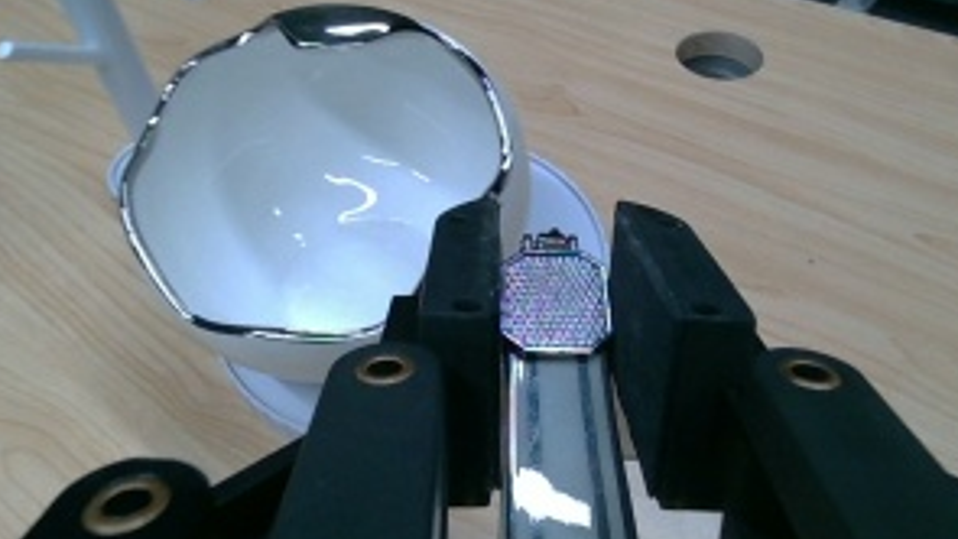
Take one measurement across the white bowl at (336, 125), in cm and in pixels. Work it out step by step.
Physical size ≈ 12.4 cm
Opposite edges: (156, 287), (482, 68)
Size in pixels = sqrt((482 - 156)^2 + (287 - 68)^2) = 393 px
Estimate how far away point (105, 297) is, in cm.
31.3
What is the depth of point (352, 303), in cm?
28.3
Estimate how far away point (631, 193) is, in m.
0.340
